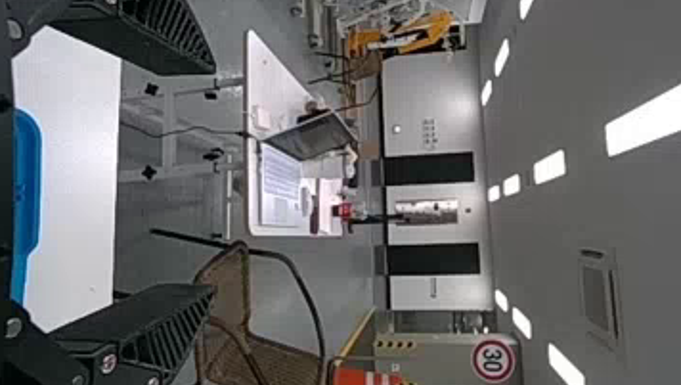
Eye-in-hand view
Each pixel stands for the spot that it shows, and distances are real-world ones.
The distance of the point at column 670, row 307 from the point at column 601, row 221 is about 1.075 m.
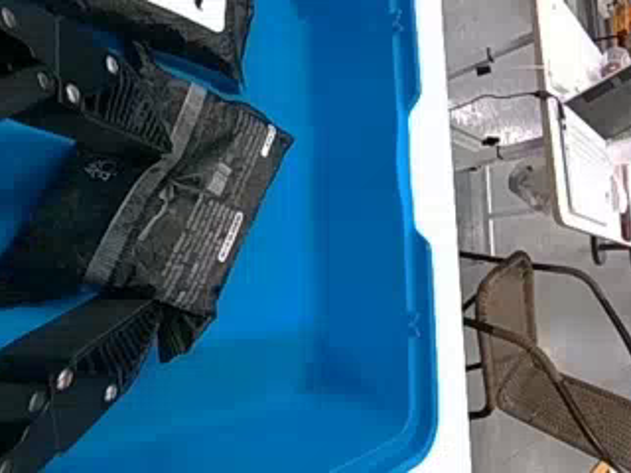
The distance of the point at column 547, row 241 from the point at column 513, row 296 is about 1.723 m.
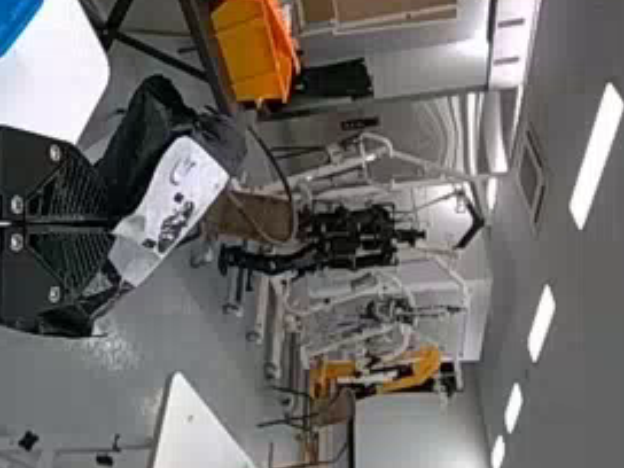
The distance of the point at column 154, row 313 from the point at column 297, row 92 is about 3.607 m.
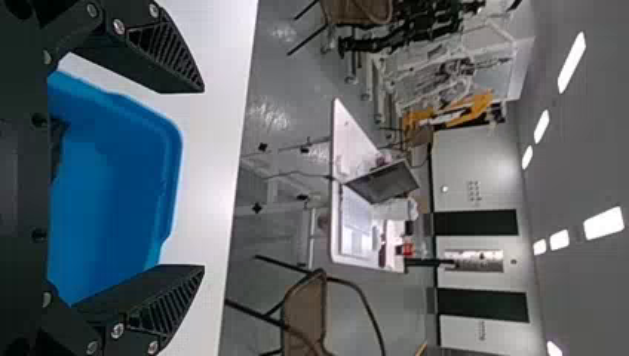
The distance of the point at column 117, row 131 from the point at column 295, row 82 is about 2.279 m.
